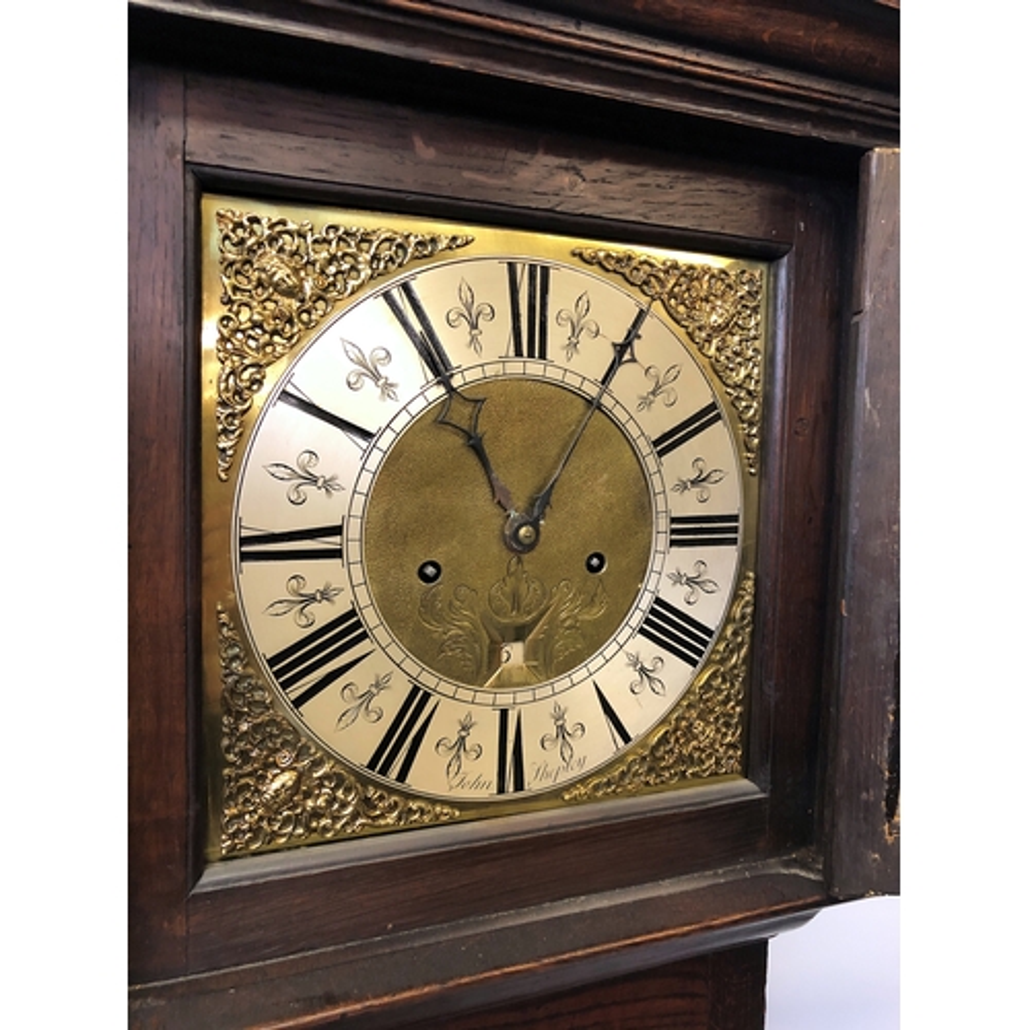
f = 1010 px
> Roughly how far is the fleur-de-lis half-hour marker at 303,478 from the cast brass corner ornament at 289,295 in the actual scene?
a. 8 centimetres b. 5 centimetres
a
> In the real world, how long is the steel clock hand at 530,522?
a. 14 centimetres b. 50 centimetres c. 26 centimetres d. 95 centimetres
a
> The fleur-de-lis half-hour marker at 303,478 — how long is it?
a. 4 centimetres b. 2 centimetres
a
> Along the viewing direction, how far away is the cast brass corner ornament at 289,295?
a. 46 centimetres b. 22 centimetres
a
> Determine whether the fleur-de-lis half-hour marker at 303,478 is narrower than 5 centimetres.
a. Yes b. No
a
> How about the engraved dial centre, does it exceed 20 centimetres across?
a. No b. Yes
a
